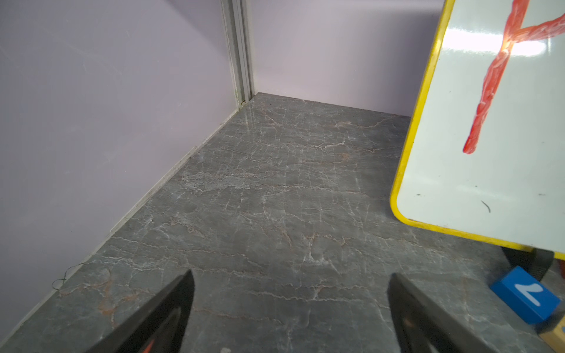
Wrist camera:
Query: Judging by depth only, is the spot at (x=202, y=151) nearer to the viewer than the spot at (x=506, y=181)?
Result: No.
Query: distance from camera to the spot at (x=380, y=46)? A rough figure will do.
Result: 347mm.
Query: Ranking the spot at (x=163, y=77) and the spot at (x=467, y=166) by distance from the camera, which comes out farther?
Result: The spot at (x=163, y=77).
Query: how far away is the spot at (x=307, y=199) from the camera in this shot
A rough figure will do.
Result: 245mm.
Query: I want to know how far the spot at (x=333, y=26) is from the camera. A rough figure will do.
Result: 355mm.
